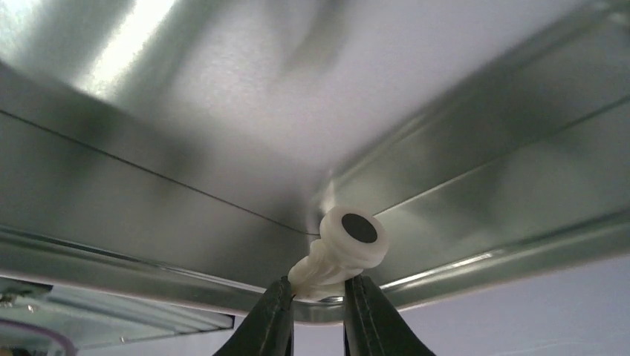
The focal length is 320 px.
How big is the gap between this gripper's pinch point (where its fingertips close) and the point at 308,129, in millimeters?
63

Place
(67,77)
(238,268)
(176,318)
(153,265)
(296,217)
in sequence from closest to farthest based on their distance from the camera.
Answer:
1. (67,77)
2. (153,265)
3. (238,268)
4. (296,217)
5. (176,318)

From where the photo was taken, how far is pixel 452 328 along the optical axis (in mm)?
302

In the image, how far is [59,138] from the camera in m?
0.114

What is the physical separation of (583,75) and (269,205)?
0.451ft

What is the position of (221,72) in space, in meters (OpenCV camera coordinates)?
(-0.031, -0.036, 0.104)

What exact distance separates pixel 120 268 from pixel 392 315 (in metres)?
0.097

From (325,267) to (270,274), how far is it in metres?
0.081

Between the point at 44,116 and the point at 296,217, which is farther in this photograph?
the point at 296,217

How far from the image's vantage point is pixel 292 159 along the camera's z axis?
14.1cm

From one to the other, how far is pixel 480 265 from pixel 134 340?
0.468 m

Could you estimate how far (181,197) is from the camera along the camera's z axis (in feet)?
0.470

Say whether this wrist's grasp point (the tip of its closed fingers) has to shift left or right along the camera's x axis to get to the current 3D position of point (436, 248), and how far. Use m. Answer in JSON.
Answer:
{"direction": "right", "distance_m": 0.045}

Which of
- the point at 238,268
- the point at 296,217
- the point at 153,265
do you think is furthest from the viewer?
the point at 296,217

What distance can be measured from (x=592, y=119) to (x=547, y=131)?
1.2 centimetres

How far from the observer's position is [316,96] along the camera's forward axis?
0.373 ft

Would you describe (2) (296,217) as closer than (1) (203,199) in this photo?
No

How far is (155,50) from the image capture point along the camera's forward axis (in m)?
0.096

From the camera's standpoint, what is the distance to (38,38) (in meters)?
0.091

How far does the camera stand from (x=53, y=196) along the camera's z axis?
4.14 inches

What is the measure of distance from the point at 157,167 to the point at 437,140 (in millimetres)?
118

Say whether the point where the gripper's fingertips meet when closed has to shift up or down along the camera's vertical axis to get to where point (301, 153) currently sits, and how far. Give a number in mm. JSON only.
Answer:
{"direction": "up", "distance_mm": 46}

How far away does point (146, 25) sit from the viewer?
0.090 metres

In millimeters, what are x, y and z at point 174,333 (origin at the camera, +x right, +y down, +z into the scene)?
(-188, 201, 417)

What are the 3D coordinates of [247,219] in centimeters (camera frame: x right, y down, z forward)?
(-3.6, 2.0, 16.5)

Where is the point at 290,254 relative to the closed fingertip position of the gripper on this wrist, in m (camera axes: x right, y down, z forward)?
(-0.016, 0.006, 0.077)
